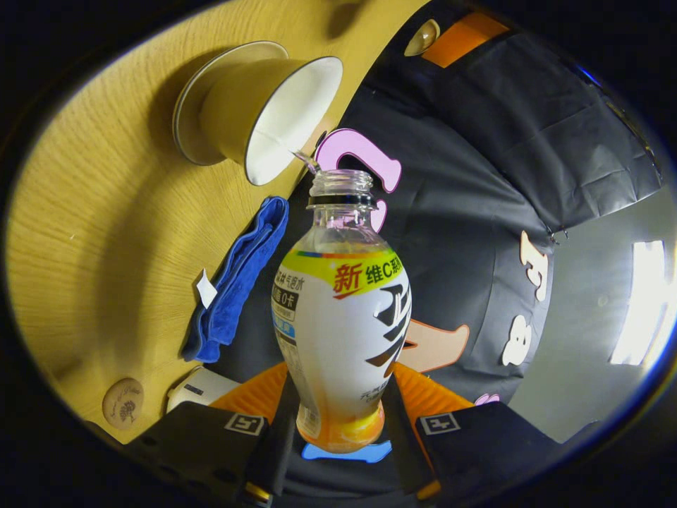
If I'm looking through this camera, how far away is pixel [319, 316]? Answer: The camera is 7.6 centimeters from pixel [319, 316].
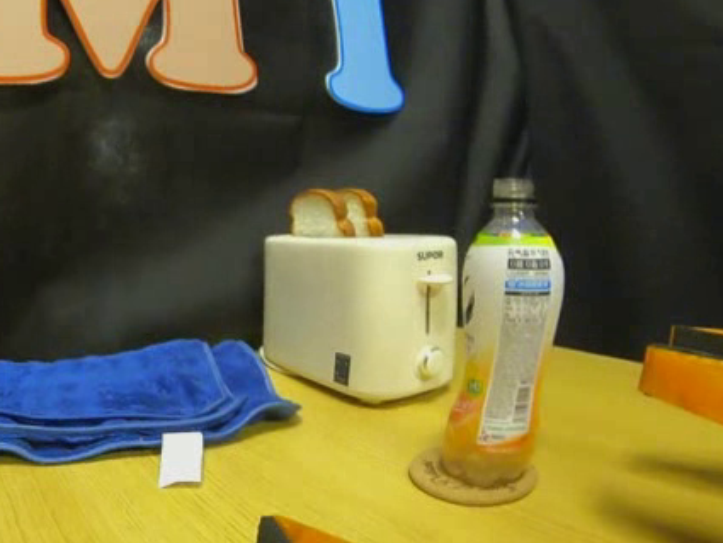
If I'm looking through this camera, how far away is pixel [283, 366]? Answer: The camera is 60.6 centimeters from pixel [283, 366].
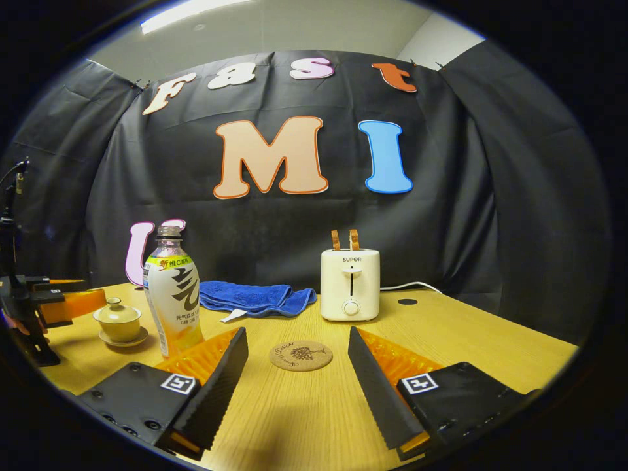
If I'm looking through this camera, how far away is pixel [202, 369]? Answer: The camera is 7.6 centimeters from pixel [202, 369].
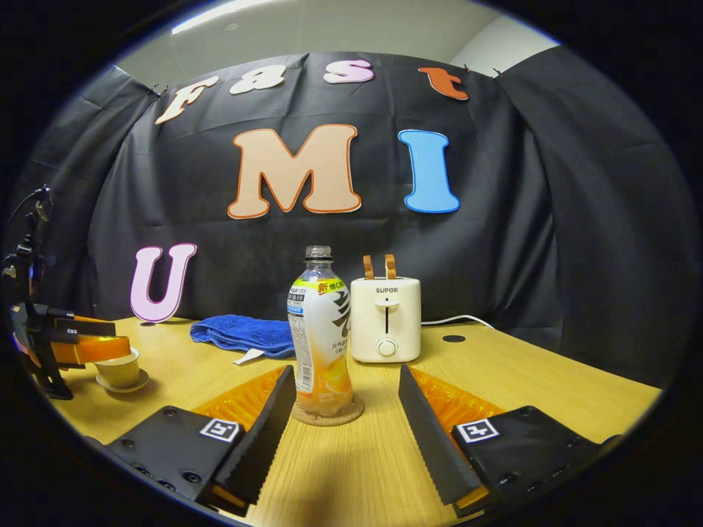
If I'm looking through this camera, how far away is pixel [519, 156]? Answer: The camera is 56.4 centimeters from pixel [519, 156].
